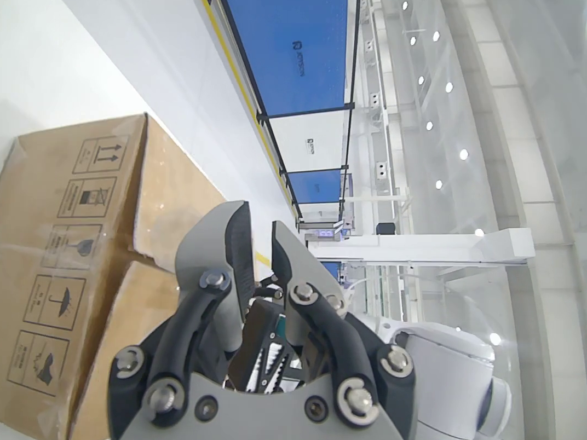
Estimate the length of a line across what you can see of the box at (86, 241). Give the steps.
True size ~ 23.0 cm
Endpoints: (3, 423), (145, 115)
Apparent size = sqrt((145 - 3)**2 + (423 - 115)**2) = 339 px
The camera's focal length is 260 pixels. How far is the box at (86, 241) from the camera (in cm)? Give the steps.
Depth = focal length * true size / apparent size = 260 * 23.0 / 339 = 17.6 cm
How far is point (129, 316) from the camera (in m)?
0.18
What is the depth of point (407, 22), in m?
6.51
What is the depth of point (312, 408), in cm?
6.1
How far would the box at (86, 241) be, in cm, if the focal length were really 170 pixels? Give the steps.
Depth = focal length * true size / apparent size = 170 * 23.0 / 339 = 11.5 cm
